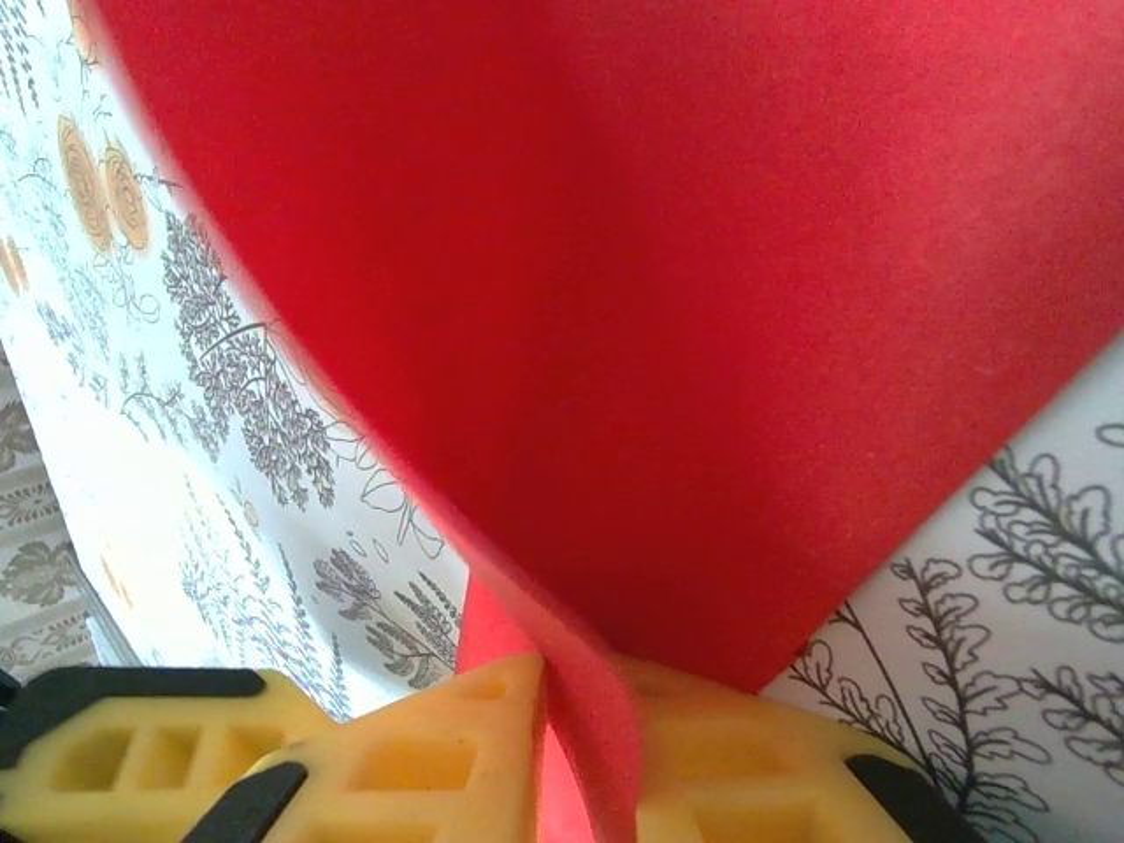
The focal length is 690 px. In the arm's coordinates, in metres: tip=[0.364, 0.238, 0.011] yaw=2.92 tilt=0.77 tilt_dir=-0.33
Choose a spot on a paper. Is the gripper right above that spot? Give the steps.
Paper: pixel (703, 317)
Going straight down, the gripper lands at: (575, 682)
Gap right in the picture ≈ 0.015 m
Gap up in the picture ≈ 0.052 m
Picture right, in the arm's axes = (cos(yaw), sin(yaw)) = (cos(2.92), sin(2.92)) = (-0.976, 0.220)
Picture up, in the arm's axes = (-sin(yaw), cos(yaw)) = (-0.220, -0.976)
Move = gap right × picture right + gap up × picture up = 0.015 × (-0.976, 0.220) + 0.052 × (-0.220, -0.976) = (-0.026, -0.047) m
Goal = tip + move = (0.364, 0.238) + (-0.026, -0.047) = (0.338, 0.191) m
Length of the move = √((-0.026)² + (-0.047)²) = 0.054 m
Lined up (within 0.02 m)? 0.054 ≥ 0.02, so no
